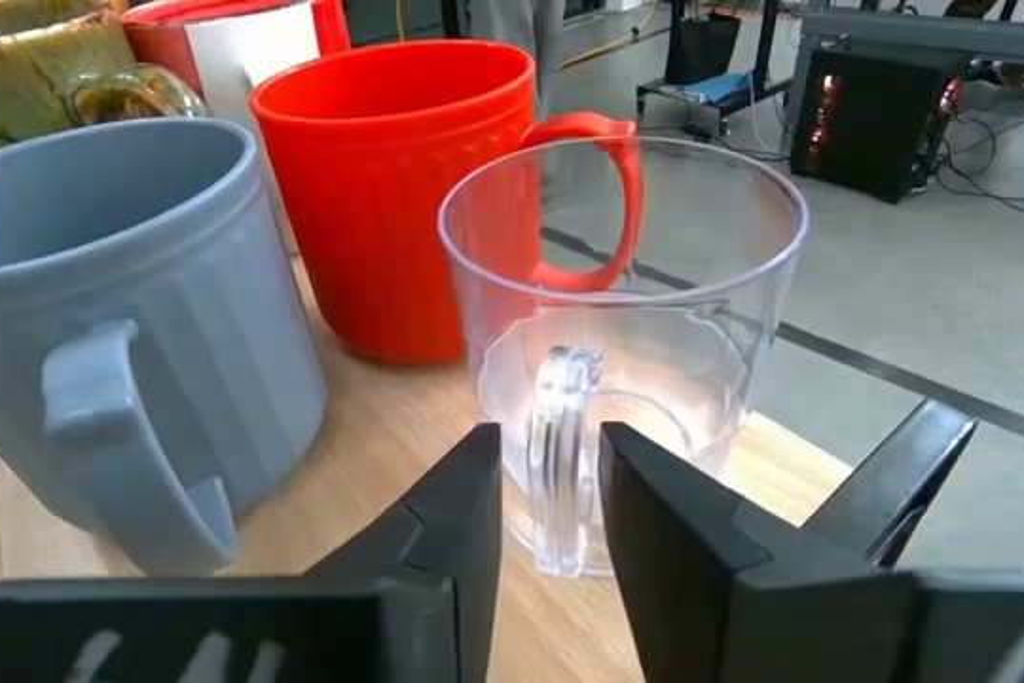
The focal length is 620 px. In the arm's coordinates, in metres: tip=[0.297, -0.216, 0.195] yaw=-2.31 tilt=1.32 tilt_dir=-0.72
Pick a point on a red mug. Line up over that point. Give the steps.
Red mug: pixel (376, 171)
Going straight down, the gripper lands at: (558, 457)
Offset right in the picture ~ -0.042 m
Offset up in the picture ~ 0.080 m
Picture right, in the arm's axes = (cos(yaw), sin(yaw)) = (cos(-2.31), sin(-2.31)) = (-0.674, -0.739)
Picture up, in the arm's axes = (-sin(yaw), cos(yaw)) = (0.739, -0.674)
Move = offset right * picture right + offset up * picture up = -0.042 * (-0.674, -0.739) + 0.080 * (0.739, -0.674) = (0.087, -0.023) m
Target = tip + move = (0.297, -0.216) + (0.087, -0.023) = (0.384, -0.239) m
Distance to move = sqrt(0.087**2 + (-0.023)**2) = 0.090 m
Lined up to begin with (within 0.02 m)? 0.090 >= 0.02, so no
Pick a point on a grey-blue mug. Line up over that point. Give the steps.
Grey-blue mug: pixel (93, 312)
Going straight down, the gripper lands at: (558, 457)
Offset right in the picture ~ -0.089 m
Offset up in the picture ~ 0.022 m
Picture right, in the arm's axes = (cos(yaw), sin(yaw)) = (cos(-2.31), sin(-2.31)) = (-0.674, -0.739)
Picture up, in the arm's axes = (-sin(yaw), cos(yaw)) = (0.739, -0.674)
Move = offset right * picture right + offset up * picture up = -0.089 * (-0.674, -0.739) + 0.022 * (0.739, -0.674) = (0.076, 0.051) m
Target = tip + move = (0.297, -0.216) + (0.076, 0.051) = (0.373, -0.165) m
Distance to move = sqrt(0.076**2 + 0.051**2) = 0.092 m
Lined up to begin with (within 0.02 m)? 0.092 >= 0.02, so no
